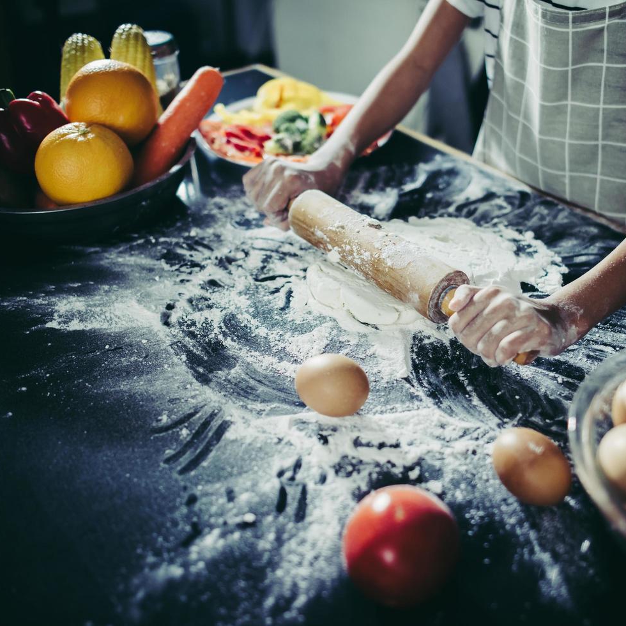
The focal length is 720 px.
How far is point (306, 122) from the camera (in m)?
0.844
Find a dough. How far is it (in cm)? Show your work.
Position in the image: (448, 248)
Opposite edges: (296, 302), (546, 246)
Size in the image = sqrt((546 - 296)^2 + (302 - 246)^2) = 256 px
Physical size: about 23.3 cm
Depth = focal length * physical size / size in the image = 720 * 23.3 / 256 = 65.5 cm
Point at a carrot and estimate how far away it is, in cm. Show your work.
Position in the image: (177, 125)
Opposite edges: (135, 186), (216, 68)
Size in the image = sqrt((216 - 135)^2 + (186 - 68)^2) = 143 px
Physical size: about 13.9 cm
Depth = focal length * physical size / size in the image = 720 * 13.9 / 143 = 70.0 cm
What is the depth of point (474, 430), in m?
0.508
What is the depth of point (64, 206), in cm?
63.6
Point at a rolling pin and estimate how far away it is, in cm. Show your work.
Position in the image: (380, 257)
Opposite edges: (293, 201), (535, 355)
Size in the image = sqrt((535 - 293)^2 + (355 - 201)^2) = 287 px
Physical size: about 24.1 cm
Depth = focal length * physical size / size in the image = 720 * 24.1 / 287 = 60.5 cm
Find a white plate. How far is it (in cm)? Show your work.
Position in the image: (250, 104)
Opposite edges: (196, 136), (389, 132)
Size in the image = sqrt((389 - 196)^2 + (136 - 132)^2) = 193 px
Physical size: about 25.1 cm
Depth = focal length * physical size / size in the image = 720 * 25.1 / 193 = 93.6 cm
